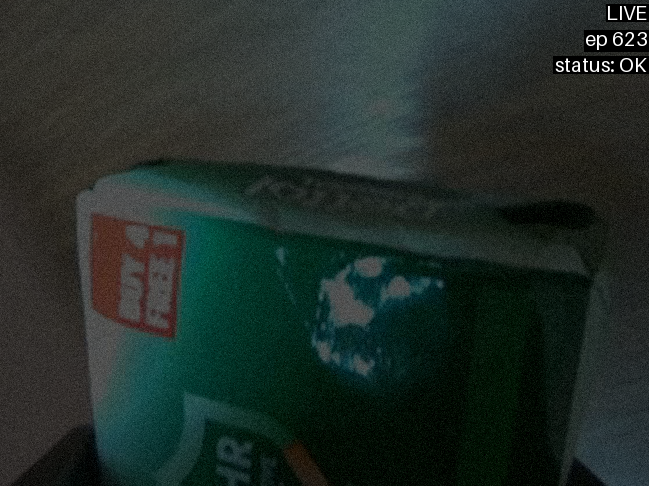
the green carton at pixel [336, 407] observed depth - 2.7 inches
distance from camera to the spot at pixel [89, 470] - 3.4 inches
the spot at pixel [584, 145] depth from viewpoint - 9.0 inches
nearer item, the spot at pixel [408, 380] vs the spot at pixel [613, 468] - the spot at pixel [408, 380]
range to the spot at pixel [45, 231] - 11.0 inches
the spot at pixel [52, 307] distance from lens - 10.6 inches
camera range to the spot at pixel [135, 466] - 3.1 inches
